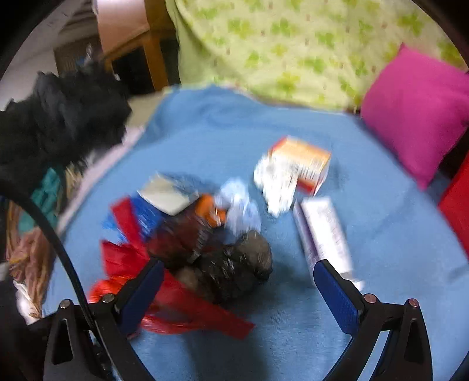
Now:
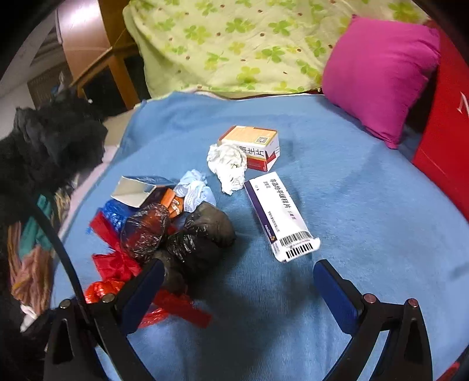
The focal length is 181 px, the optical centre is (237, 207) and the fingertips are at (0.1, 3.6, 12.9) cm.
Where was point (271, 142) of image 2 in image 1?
[325, 167]
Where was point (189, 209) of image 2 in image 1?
[231, 227]
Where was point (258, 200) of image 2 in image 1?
[308, 229]
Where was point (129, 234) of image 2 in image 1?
[159, 242]
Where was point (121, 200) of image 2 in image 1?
[150, 200]
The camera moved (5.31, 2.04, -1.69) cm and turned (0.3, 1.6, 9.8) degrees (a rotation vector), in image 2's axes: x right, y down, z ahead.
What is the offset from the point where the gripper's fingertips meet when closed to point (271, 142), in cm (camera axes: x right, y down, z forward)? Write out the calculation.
In image 1: (325, 167)
Lens distortion: too large to triangulate
Estimated depth ≈ 24.2 cm
Right of the camera ≈ 4.9 cm
Down from the camera ≈ -9.2 cm
Offset = (right, down, depth) − fingertips = (4.9, -9.2, 24.2) − (0.1, 3.6, 12.9) = (4.8, -12.8, 11.3) cm
If I closed now, would that point be between the fingertips? no
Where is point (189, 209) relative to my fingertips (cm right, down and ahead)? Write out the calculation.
In image 1: (231, 227)
Lens distortion: small
Corrected for the turn = (231, 227) rotated by (-0.3, -1.6, -9.8) degrees = (230, 229)
Disparity in x = 230 − 189 = 41 px
Pixels from centre = 230 − 237 = -7 px
Depth = (focal length × move right − pixels from centre × move ahead) / disparity = (181 × 5.31 − (-7) × (-1.69)) / 41 = (961.11 − 11.83) / 41 = 949.28 / 41 = 23.2 cm
Right of the camera ≈ -6.3 cm
Down from the camera ≈ 0.3 cm
Offset = (right, down, depth) − fingertips = (-6.3, 0.3, 23.2) − (0.1, 3.6, 12.9) = (-6.4, -3.3, 10.3) cm
If I closed now, would that point be between the fingertips? no
